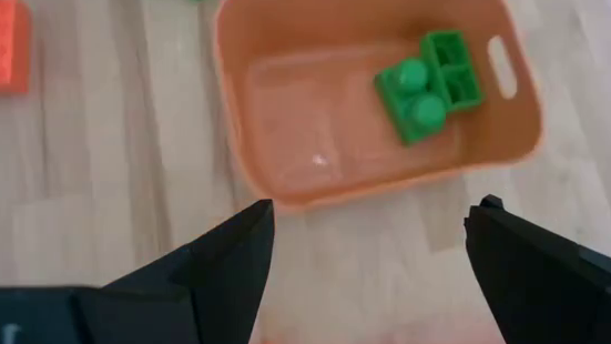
Using the usual image convention with the origin at the top-left corner, which has a smaller row index: the orange block at column 3, row 26 or the small green block at column 415, row 107?
the orange block
A puck slides from the small green block at column 415, row 107 horizontally toward the left border of the image. Will it go over the image's central vertical line?
yes
If you tore the picture into two strips with a vertical tear separating the small green block at column 415, row 107 from the orange block at column 3, row 26, which strip would the small green block at column 415, row 107 be on, the right or left strip?
right
Nudging the orange block at column 3, row 26 so it sits further from the image's vertical centre line means moving it which way, left or right?
left
